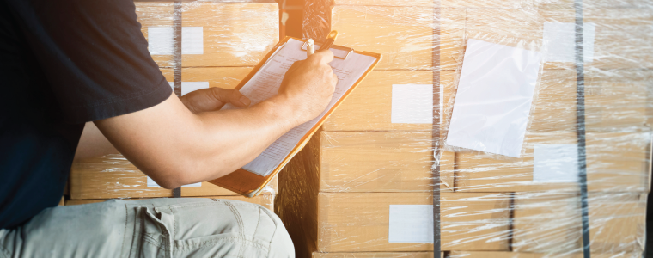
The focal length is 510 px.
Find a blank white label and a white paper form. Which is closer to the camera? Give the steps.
Blank white label: at (493, 98), depth ~ 113.9 cm
White paper form: at (272, 85), depth ~ 97.1 cm
Compare the depths: 97.1 < 113.9
Closer: white paper form
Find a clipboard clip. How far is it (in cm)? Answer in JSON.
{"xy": [333, 47], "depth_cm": 98.7}
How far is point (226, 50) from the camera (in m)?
1.17
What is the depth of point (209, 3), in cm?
115.3
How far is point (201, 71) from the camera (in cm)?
116.7
